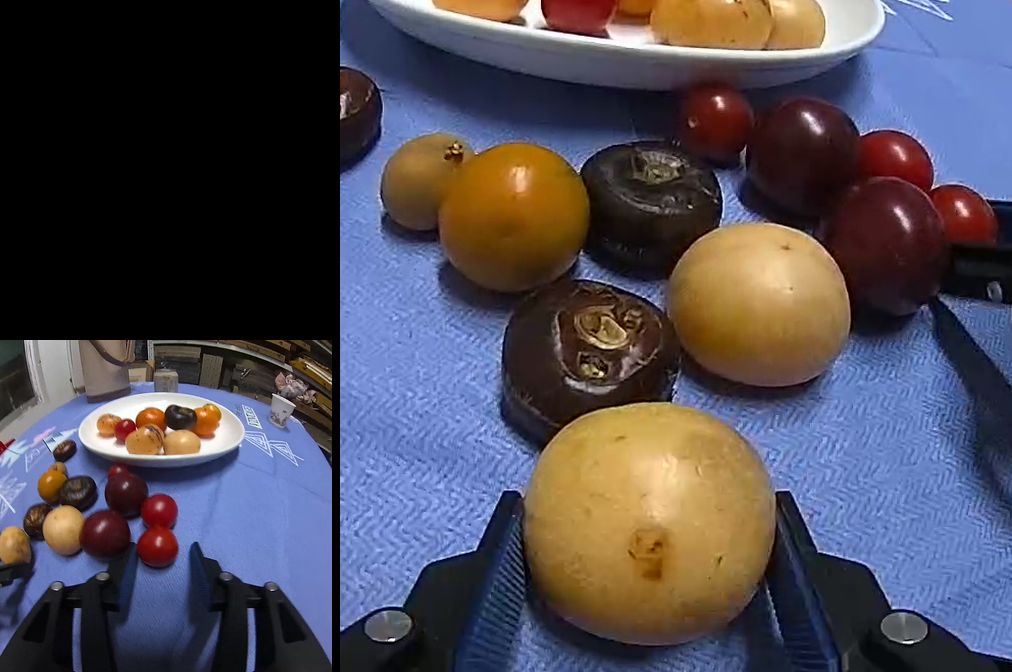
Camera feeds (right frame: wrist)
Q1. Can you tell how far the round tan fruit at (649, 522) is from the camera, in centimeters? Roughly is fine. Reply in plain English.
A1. The round tan fruit at (649, 522) sits 9 cm from the camera.

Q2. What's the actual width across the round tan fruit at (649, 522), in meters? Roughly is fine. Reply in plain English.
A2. The real width of the round tan fruit at (649, 522) is roughly 0.04 m.

